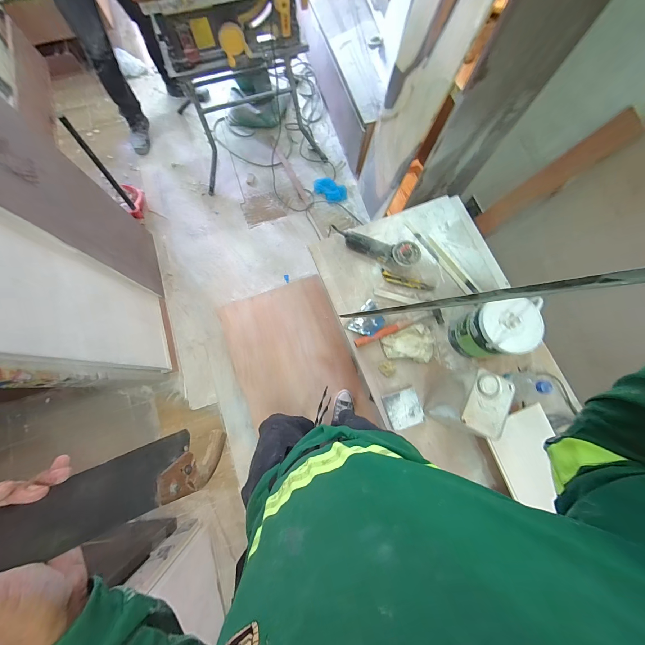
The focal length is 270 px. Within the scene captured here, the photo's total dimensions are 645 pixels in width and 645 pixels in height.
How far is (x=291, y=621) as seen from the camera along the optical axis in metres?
0.198

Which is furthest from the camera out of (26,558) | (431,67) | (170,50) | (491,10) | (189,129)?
(189,129)

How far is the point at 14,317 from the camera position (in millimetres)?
754

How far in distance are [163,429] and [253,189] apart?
1.493 m

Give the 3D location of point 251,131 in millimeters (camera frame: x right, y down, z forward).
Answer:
(-489, -1307, 1859)

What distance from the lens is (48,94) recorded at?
1.089 m

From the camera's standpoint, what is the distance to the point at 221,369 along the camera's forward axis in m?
1.484

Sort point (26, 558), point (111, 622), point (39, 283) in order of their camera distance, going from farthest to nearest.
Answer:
point (39, 283) > point (111, 622) > point (26, 558)

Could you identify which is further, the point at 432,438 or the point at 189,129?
the point at 189,129

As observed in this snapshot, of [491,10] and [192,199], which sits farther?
[192,199]

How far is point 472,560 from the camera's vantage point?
7.72 inches

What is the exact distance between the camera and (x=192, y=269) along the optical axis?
1.611m

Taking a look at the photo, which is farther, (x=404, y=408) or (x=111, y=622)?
(x=404, y=408)

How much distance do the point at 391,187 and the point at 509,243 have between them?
1.992 ft

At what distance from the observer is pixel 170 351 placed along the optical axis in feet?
4.701

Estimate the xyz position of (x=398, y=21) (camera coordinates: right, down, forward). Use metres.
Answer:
(0.360, -1.420, 1.280)

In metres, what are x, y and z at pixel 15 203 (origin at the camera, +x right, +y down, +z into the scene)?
(-0.912, -0.354, 0.807)

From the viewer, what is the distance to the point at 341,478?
1.082 ft

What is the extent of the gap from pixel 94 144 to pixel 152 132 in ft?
1.197

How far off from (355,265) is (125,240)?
1169mm

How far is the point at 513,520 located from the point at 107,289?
4.399ft

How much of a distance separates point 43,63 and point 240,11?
0.858m

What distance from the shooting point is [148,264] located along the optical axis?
4.971ft
